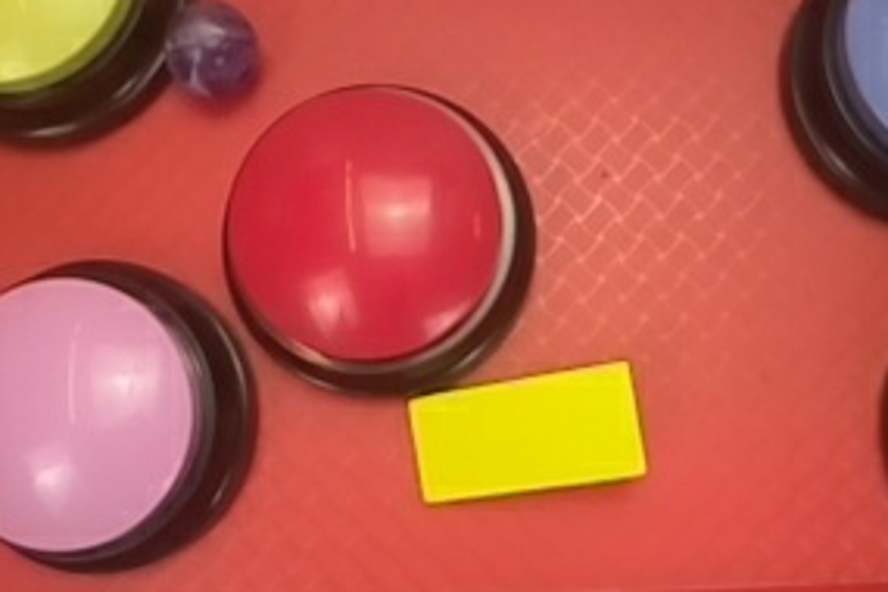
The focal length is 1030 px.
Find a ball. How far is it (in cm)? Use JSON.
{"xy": [210, 45], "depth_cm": 27.6}
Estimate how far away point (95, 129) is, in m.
0.293
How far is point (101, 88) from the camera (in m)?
0.281
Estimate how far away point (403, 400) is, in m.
0.292
